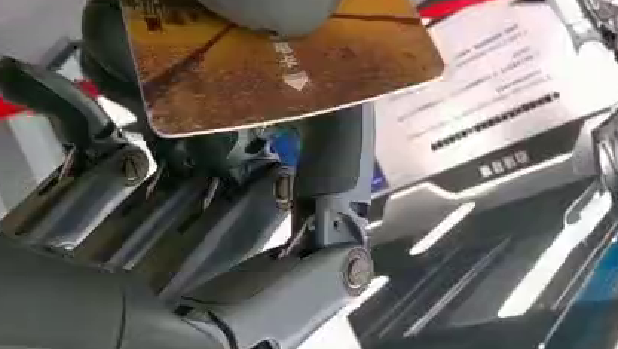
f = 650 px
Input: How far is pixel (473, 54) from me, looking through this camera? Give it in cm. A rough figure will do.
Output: Along the camera's viewing axis, pixel (473, 54) is 738 cm out.
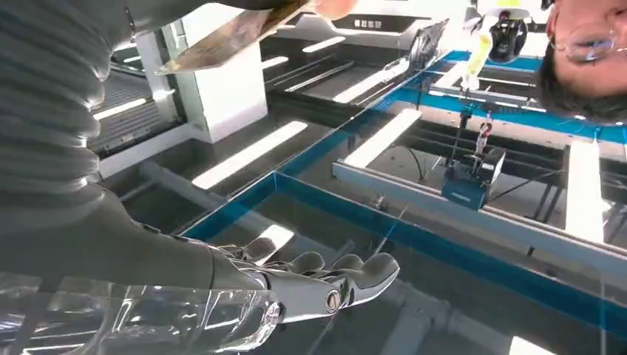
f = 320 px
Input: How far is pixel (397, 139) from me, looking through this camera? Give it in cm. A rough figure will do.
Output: Along the camera's viewing axis, pixel (397, 139) is 352 cm out.
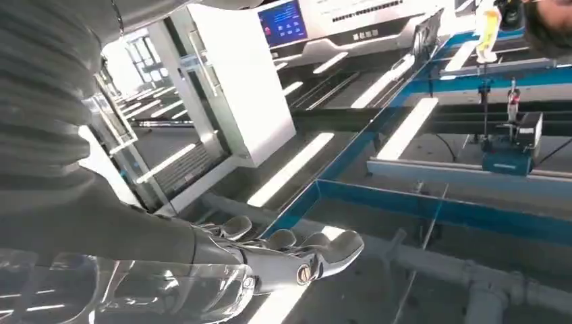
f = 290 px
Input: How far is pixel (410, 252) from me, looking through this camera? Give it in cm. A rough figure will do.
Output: Along the camera's viewing axis, pixel (410, 252) is 209 cm out.
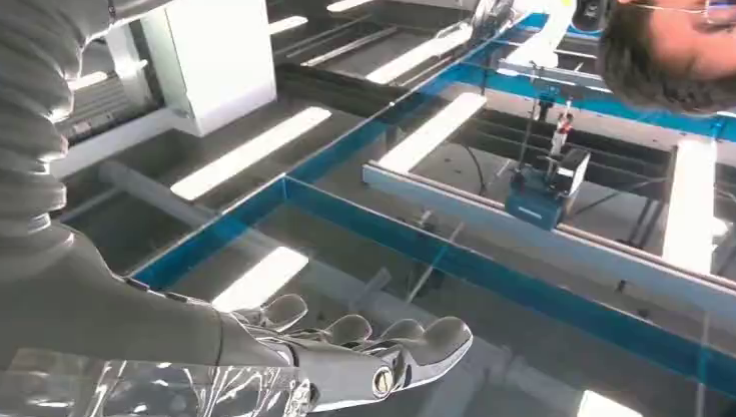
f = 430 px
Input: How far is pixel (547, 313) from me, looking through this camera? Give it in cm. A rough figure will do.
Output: Along the camera's viewing axis, pixel (547, 313) is 213 cm out.
